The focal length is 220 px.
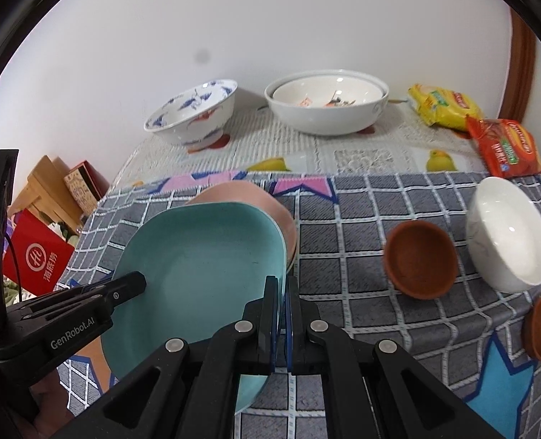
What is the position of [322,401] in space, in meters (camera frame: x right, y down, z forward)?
(0.038, 0.137, 0.121)

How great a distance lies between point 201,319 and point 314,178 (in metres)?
0.195

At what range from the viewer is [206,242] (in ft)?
0.564

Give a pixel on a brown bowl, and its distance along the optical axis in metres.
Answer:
(419, 258), 0.159 metres

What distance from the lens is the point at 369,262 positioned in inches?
7.27

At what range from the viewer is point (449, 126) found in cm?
27.4

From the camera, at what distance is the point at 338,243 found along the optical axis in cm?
20.3

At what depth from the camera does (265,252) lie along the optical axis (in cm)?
15.1

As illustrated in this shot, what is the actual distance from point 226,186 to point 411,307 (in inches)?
8.63

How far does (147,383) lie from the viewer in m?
0.048

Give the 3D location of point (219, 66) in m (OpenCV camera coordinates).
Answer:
(-0.107, -0.314, 0.362)

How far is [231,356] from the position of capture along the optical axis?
60 millimetres

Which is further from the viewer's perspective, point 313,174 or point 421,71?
point 421,71

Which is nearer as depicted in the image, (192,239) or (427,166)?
(192,239)

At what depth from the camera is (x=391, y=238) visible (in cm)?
16.3

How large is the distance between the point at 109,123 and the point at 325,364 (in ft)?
2.256

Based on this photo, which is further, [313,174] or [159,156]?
[159,156]

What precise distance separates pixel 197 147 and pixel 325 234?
0.280 m
